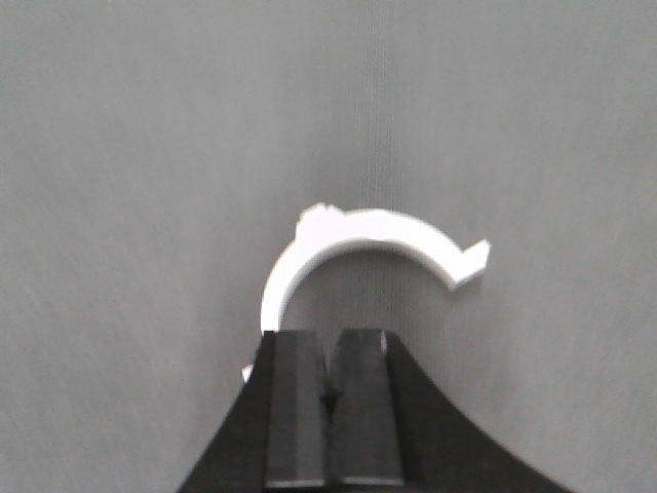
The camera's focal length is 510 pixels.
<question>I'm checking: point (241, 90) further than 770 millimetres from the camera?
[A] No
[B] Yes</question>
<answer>A</answer>
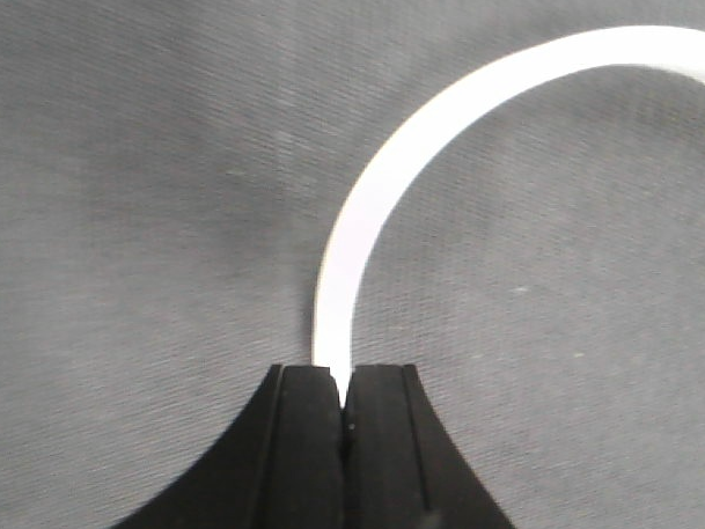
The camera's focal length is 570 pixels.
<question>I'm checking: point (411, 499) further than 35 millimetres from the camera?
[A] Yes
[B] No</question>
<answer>A</answer>
